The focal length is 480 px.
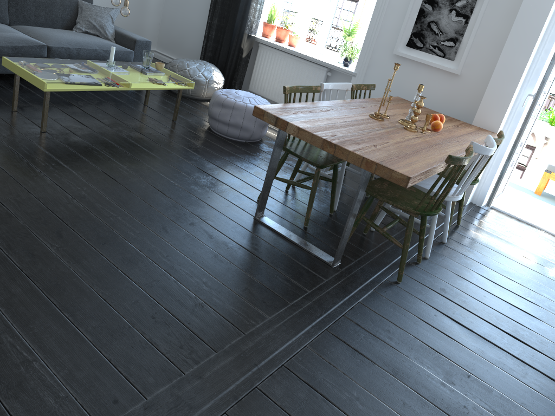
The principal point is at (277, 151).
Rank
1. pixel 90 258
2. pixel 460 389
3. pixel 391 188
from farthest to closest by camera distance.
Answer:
pixel 391 188 > pixel 90 258 > pixel 460 389

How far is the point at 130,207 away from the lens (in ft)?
9.12

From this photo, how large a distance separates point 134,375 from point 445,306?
1.75 m

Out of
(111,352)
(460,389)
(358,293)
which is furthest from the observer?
(358,293)

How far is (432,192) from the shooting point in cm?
309

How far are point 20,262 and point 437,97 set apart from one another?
12.4 feet

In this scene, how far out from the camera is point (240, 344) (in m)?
1.97

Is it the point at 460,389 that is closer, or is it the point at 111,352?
the point at 111,352

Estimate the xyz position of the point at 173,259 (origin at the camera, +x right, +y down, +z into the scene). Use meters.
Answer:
(-0.53, 0.55, 2.41)

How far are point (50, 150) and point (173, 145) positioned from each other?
37.6 inches

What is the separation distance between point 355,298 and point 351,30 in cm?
354

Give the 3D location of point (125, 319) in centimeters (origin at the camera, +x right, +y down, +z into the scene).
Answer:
(-62, 69, 195)

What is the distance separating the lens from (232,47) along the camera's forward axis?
5781 millimetres

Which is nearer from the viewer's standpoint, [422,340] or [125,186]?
[422,340]

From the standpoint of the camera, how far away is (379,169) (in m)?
2.40

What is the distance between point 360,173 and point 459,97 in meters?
1.42

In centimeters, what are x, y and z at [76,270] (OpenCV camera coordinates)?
(-91, 53, 215)

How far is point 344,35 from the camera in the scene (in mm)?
5344

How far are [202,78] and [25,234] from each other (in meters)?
3.18

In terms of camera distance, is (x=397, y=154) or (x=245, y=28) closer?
(x=397, y=154)

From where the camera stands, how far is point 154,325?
1.95 metres

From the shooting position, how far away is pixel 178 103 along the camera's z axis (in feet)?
14.4

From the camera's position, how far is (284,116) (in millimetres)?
2777
